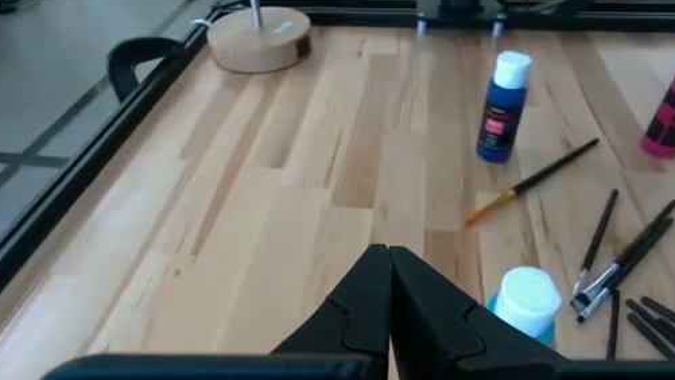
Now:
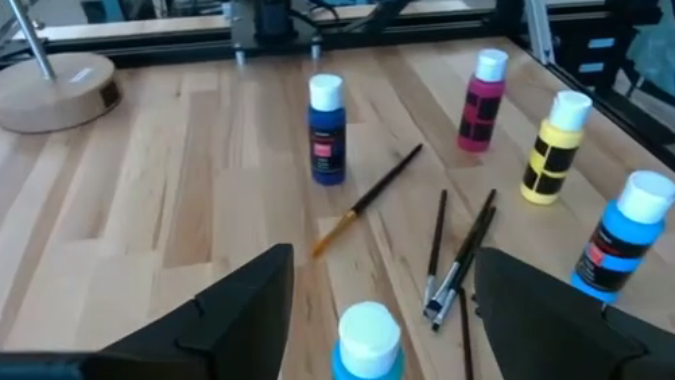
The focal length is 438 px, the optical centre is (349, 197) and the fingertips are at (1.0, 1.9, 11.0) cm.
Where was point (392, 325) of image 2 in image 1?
[552, 293]
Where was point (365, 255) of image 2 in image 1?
[519, 234]
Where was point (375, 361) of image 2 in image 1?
[528, 320]
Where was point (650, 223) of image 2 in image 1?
out of view
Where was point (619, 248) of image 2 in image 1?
out of view
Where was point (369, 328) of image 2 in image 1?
[530, 288]
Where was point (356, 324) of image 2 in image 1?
[517, 282]
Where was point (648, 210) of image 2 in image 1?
out of view
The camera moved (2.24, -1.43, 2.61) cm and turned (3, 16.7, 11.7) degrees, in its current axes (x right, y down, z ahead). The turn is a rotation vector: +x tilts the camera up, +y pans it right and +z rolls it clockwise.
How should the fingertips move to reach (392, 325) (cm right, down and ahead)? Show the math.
Same point in image 1: (552, 293)
Lens distortion: small
Corrected for the turn = (552, 293) rotated by (-3, -16.7, -11.7) degrees = (430, 280)
Parallax in y = 280 - 325 = -45 px
Pixels from centre = 280 - 197 = 83 px
Depth = (focal length * move down - pixels from centre * move ahead) / parallax = (438 * (-1.43) - 83 * 2.61) / (-45) = (-626.34 - 216.63) / (-45) = -842.97 / (-45) = 18.7 cm
Right of the camera = (x - centre x) * depth / focal length = (392 - 349) * 18.7 / 438 = 1.8 cm
Down from the camera = (y - centre y) * depth / focal length = (325 - 197) * 18.7 / 438 = 5.5 cm
From the fingertips = (right, down, depth) - fingertips = (1.8, 5.5, 18.7) - (1.0, 1.9, 11.0) = (0.8, 3.6, 7.7) cm
Would the fingertips close on that exact spot? no
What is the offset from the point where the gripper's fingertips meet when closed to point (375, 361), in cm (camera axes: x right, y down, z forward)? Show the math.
Same point in image 1: (528, 320)
Lens distortion: small
Corrected for the turn = (528, 320) rotated by (-3, -16.7, -11.7) degrees = (415, 310)
Parallax in y = 310 - 361 = -51 px
Pixels from centre = 310 - 197 = 113 px
Depth = (focal length * move down - pixels from centre * move ahead) / parallax = (438 * (-1.43) - 113 * 2.61) / (-51) = (-626.34 - 294.93) / (-51) = -921.27 / (-51) = 18.1 cm
Right of the camera = (x - centre x) * depth / focal length = (375 - 349) * 18.1 / 438 = 1.1 cm
Down from the camera = (y - centre y) * depth / focal length = (361 - 197) * 18.1 / 438 = 6.8 cm
From the fingertips = (right, down, depth) - fingertips = (1.1, 6.8, 18.1) - (1.0, 1.9, 11.0) = (0.1, 4.9, 7.1) cm
Would the fingertips close on that exact spot? no
